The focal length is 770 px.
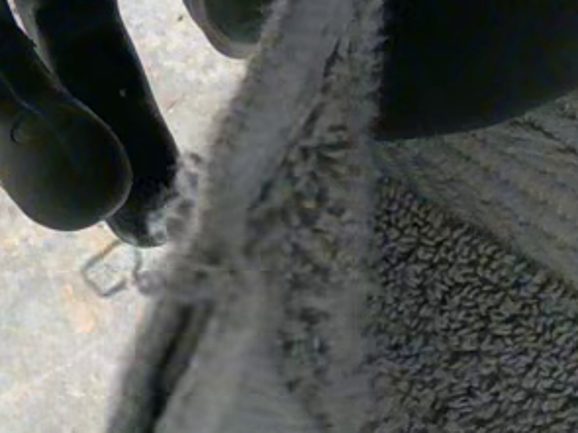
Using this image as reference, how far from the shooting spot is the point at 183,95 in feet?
2.029

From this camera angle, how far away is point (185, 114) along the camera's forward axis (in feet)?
2.036

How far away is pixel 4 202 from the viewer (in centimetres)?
59.1

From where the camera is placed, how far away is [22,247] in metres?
0.595
